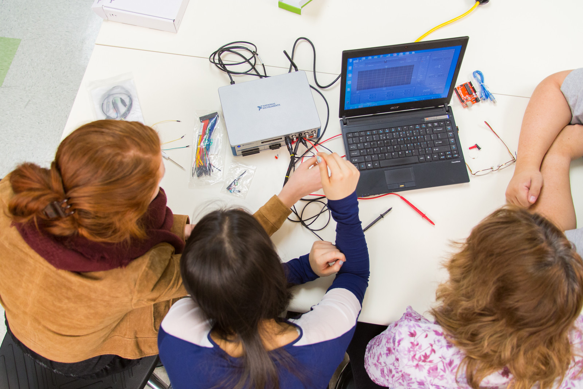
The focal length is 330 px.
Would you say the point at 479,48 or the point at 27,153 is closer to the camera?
the point at 479,48

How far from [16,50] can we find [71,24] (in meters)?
0.34

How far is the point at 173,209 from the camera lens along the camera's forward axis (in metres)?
0.97

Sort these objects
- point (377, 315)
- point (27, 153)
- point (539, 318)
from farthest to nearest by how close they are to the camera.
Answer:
point (27, 153), point (377, 315), point (539, 318)

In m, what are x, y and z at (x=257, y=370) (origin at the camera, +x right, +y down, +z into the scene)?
(-0.06, 0.33, 0.62)

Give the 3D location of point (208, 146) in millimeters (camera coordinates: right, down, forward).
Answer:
(-259, -151, 1022)

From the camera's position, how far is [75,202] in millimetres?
580

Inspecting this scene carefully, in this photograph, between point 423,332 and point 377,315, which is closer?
point 423,332

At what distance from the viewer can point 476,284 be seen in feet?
2.16

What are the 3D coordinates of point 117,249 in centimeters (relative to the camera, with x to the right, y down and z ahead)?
(-35, 11, 67)

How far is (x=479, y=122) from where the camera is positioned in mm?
1034

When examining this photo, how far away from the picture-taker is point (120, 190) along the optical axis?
61 centimetres

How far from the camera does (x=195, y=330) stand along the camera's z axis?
0.67 metres

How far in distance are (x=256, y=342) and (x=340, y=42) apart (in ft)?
3.20

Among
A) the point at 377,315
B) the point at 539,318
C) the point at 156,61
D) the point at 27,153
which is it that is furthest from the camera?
the point at 27,153

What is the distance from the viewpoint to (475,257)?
0.68 metres

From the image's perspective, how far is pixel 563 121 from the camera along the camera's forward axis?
3.24 feet

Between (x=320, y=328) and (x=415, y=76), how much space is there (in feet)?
2.35

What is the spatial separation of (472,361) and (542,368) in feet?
0.40

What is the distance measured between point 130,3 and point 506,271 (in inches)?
51.6

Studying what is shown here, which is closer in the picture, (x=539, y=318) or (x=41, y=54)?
(x=539, y=318)

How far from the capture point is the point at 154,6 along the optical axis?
3.62ft

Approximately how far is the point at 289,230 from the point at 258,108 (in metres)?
0.37
